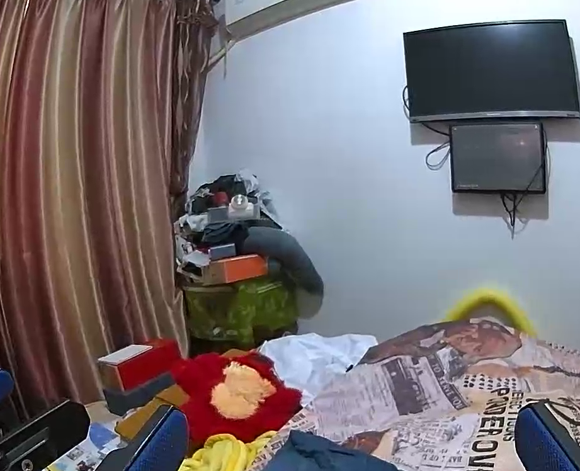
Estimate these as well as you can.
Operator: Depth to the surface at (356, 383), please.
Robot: Roughly 0.79 m.
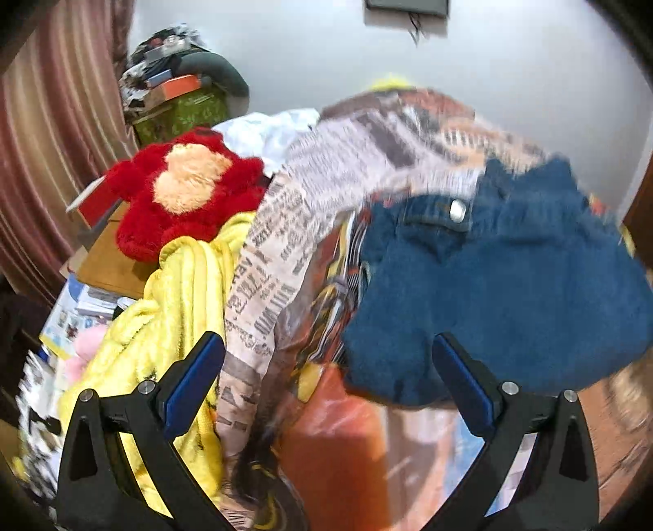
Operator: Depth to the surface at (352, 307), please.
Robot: Roughly 0.23 m.
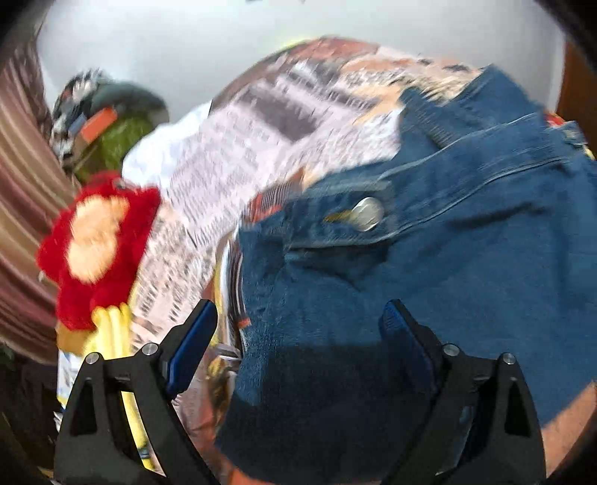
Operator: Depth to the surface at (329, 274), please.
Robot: Roughly 0.15 m.
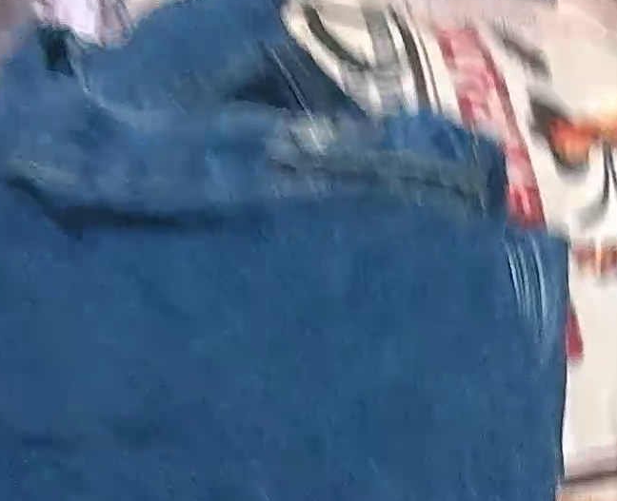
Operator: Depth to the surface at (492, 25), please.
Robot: Roughly 0.40 m.
